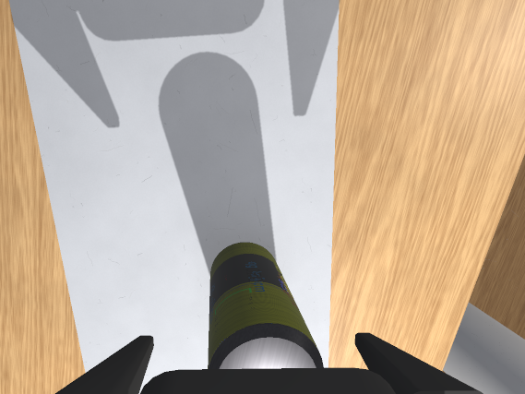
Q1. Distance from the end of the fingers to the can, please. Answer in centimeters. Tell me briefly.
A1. The can is 1.8 cm away.

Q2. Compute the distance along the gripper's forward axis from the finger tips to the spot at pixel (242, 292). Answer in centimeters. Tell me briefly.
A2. Around 2.0 cm to go.

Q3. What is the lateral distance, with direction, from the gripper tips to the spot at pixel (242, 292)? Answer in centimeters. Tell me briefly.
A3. That's 0.5 cm left.

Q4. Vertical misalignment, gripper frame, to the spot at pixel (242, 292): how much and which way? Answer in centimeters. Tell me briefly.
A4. Just 1.6 cm up.

